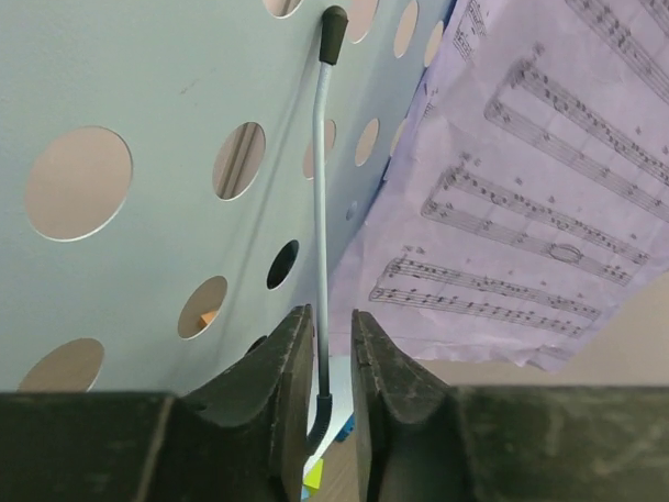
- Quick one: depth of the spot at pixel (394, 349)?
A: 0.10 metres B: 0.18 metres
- A: 0.10 metres
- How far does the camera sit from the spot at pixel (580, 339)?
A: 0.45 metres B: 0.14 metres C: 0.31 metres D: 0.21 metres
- C: 0.31 metres
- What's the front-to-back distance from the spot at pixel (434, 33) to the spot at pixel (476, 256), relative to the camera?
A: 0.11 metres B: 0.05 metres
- B: 0.05 metres
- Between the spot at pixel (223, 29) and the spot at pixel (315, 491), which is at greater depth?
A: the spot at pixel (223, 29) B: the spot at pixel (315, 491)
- B: the spot at pixel (315, 491)
